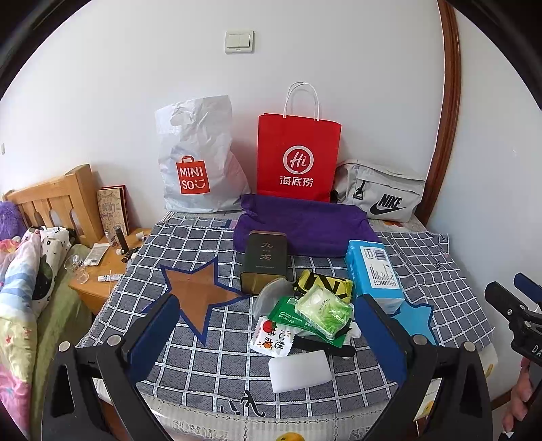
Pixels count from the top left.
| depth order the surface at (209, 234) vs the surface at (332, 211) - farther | surface at (332, 211) |
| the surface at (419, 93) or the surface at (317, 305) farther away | surface at (419, 93) |
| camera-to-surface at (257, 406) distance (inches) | 8.2 |
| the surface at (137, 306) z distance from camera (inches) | 12.2 |
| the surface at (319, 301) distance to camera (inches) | 11.6 |
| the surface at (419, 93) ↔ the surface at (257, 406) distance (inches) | 39.2 |
